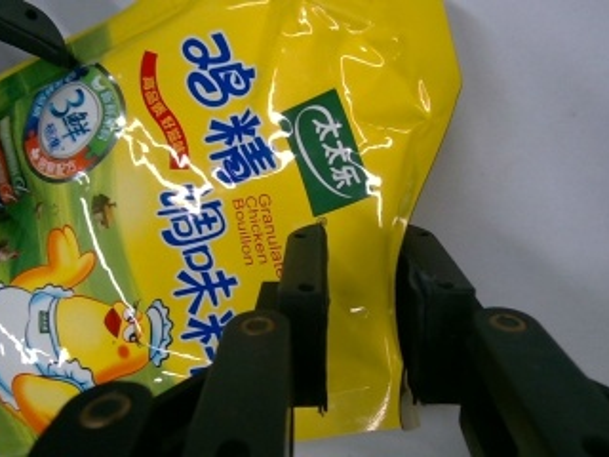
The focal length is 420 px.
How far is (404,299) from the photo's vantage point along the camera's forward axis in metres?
0.083

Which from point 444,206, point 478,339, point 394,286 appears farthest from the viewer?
point 444,206

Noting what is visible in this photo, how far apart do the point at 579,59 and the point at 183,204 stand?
0.380 feet

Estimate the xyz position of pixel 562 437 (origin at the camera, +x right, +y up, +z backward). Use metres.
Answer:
(0.028, -0.023, -0.043)

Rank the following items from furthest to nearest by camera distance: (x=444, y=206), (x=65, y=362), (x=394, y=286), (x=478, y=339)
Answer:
(x=65, y=362) → (x=444, y=206) → (x=394, y=286) → (x=478, y=339)

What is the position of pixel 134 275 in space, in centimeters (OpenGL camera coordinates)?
(-5.2, -1.4, -13.0)

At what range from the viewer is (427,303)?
0.232 ft

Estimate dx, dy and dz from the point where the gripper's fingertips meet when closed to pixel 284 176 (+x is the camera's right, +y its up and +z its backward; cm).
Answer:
(-1.9, 2.2, -0.8)

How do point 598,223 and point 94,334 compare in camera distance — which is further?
point 94,334

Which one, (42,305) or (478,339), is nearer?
(478,339)

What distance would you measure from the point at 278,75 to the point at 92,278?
0.086 metres

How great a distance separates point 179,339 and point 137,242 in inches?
1.31

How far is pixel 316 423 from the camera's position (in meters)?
0.096

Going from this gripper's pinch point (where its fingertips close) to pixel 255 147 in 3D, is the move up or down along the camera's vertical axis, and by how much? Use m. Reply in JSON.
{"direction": "up", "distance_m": 0.030}

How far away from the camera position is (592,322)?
0.097 m

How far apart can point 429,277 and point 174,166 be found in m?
0.091

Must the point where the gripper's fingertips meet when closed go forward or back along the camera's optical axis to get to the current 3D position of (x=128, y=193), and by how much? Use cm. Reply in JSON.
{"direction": "forward", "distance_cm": 2.3}

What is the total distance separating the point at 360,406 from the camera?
93 millimetres

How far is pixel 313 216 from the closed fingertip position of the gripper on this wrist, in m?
0.015

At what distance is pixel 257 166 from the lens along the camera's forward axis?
0.404ft

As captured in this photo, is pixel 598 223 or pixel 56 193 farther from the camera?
pixel 56 193

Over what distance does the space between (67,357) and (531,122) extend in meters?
0.153

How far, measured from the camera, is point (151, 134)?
135mm

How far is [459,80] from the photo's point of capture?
4.01 inches

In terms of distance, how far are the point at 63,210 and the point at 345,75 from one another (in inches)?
3.99

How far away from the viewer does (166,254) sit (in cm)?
12.9

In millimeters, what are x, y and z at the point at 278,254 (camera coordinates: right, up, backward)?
(-7, -7, -119)
